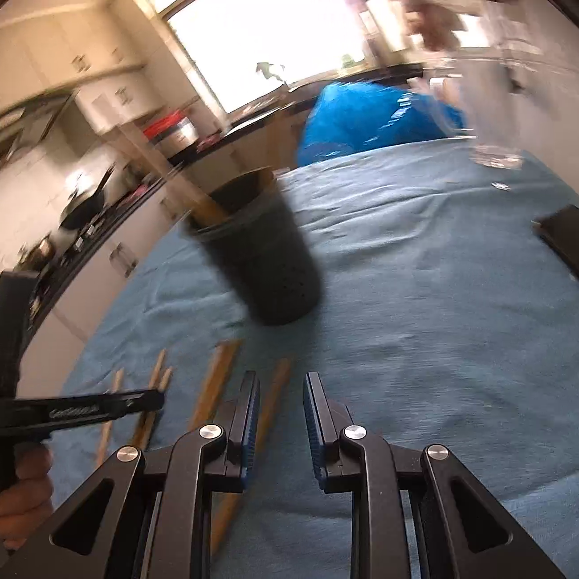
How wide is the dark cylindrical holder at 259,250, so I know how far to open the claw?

0.060 m

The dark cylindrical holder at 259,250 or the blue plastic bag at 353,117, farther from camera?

the blue plastic bag

